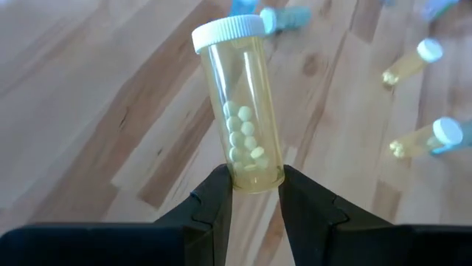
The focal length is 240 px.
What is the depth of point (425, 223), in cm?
26.0
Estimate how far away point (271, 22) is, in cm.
27.8
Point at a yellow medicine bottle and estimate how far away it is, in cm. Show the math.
Position in the image: (240, 103)
Edges: (224, 17), (267, 189)
Size in the image = √((267 − 224)² + (189 − 17)²) = 177 px
True size ≈ 6.5 cm
Distance = focal length × true size / size in the image = 240 × 6.5 / 177 = 8.8 cm
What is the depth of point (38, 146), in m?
0.192
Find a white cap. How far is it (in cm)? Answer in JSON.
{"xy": [227, 33], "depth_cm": 8.4}
